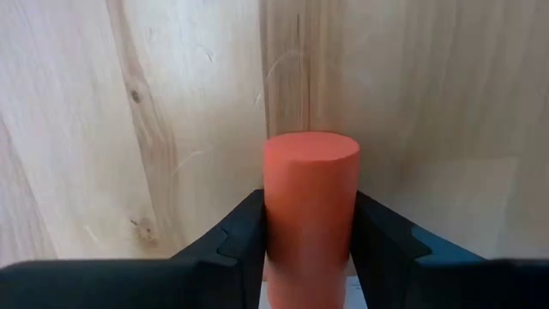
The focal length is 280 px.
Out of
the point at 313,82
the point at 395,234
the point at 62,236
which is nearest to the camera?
the point at 395,234

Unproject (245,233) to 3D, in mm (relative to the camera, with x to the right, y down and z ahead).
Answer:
(-8, 19, 70)

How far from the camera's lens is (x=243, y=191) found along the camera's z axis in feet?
0.340

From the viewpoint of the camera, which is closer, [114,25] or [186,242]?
[114,25]

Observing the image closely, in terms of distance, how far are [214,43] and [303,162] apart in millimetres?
47

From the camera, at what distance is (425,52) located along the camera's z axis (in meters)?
0.086

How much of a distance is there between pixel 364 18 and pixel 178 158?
0.250ft

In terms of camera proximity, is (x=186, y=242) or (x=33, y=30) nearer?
(x=33, y=30)

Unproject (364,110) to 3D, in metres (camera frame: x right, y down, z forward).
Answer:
(0.030, -0.016, 0.093)

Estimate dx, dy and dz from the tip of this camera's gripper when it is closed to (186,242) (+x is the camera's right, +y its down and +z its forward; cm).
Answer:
(-4.6, 1.5, 0.2)

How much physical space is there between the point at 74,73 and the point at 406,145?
0.114 metres

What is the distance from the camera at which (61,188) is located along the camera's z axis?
104 mm

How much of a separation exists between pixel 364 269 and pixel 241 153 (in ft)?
0.177

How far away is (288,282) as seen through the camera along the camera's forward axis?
87mm

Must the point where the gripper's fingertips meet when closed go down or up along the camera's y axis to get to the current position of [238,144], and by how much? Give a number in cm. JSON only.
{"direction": "up", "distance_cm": 2.4}

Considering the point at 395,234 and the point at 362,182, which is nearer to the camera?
the point at 395,234

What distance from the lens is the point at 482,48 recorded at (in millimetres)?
86

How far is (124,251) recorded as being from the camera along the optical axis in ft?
0.374

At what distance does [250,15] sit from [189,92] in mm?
31

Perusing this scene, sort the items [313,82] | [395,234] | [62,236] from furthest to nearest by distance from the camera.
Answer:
[62,236]
[313,82]
[395,234]

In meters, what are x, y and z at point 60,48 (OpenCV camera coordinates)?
(-0.068, -0.034, 0.087)

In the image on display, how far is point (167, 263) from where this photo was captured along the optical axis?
0.035 metres

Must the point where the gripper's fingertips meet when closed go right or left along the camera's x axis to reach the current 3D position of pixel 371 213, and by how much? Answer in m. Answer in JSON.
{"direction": "right", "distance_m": 0.017}

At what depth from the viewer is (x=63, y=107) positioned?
9.4cm

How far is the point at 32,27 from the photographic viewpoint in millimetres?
85

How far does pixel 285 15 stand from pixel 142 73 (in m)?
0.049

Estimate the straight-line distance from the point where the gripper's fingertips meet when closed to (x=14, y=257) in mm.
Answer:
122
